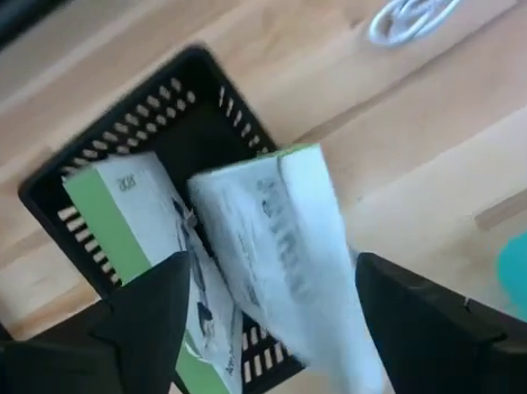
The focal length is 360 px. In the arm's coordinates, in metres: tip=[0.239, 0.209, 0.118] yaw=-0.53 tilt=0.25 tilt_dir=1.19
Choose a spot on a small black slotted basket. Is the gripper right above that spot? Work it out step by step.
Small black slotted basket: pixel (183, 118)
Going straight down, the gripper lands at: (266, 217)
Offset right in the picture ≈ -0.048 m
Offset up in the picture ≈ 0.059 m
Picture right, in the arm's axes = (cos(yaw), sin(yaw)) = (cos(-0.53), sin(-0.53)) = (0.863, -0.506)
Picture up, in the arm's axes = (-sin(yaw), cos(yaw)) = (0.506, 0.863)
Move = offset right × picture right + offset up × picture up = -0.048 × (0.863, -0.506) + 0.059 × (0.506, 0.863) = (-0.012, 0.075) m
Target = tip + move = (0.239, 0.209) + (-0.012, 0.075) = (0.227, 0.284) m
Distance to move = √((-0.012)² + 0.075²) = 0.076 m
Lined up (within 0.02 m)? 0.076 ≥ 0.02, so no
